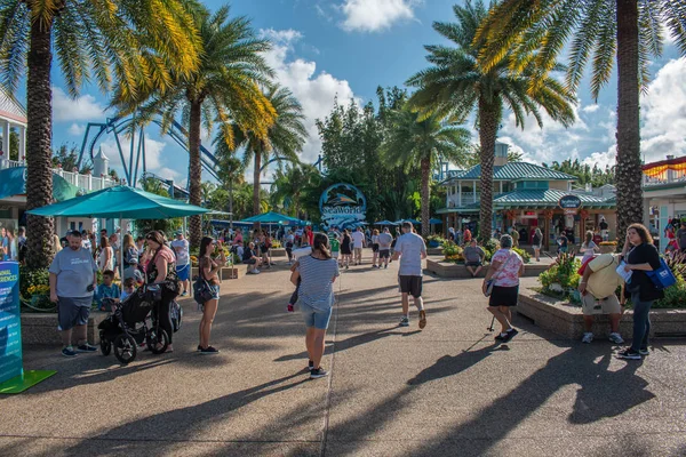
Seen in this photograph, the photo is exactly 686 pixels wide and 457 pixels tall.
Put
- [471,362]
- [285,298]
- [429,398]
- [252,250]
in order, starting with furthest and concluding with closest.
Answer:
1. [252,250]
2. [285,298]
3. [471,362]
4. [429,398]

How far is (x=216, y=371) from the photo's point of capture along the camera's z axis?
5.68 meters

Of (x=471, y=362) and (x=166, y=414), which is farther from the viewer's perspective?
(x=471, y=362)

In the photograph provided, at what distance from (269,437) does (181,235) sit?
8.38 m

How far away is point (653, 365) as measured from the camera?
5.70 m

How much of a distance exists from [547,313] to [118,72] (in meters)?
9.61

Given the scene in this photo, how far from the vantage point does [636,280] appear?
5891 mm

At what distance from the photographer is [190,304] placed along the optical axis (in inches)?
406

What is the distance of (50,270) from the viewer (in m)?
6.09

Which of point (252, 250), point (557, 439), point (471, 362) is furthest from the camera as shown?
point (252, 250)

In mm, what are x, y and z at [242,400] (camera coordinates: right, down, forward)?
(-939, 1615, 4734)

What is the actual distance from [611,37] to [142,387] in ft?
38.7

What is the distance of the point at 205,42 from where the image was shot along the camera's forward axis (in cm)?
1655

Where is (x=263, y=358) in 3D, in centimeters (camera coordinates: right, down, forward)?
(-98, 160, 623)

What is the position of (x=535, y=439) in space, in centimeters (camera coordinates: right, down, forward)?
(147, 161, 384)

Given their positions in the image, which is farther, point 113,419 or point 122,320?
point 122,320

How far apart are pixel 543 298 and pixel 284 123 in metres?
23.0

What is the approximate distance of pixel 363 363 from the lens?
233 inches

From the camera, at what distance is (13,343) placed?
5305 millimetres

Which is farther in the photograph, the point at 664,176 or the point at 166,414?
the point at 664,176

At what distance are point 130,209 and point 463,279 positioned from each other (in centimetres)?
962

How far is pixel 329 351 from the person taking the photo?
6539 mm

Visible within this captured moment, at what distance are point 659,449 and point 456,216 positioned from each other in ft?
131
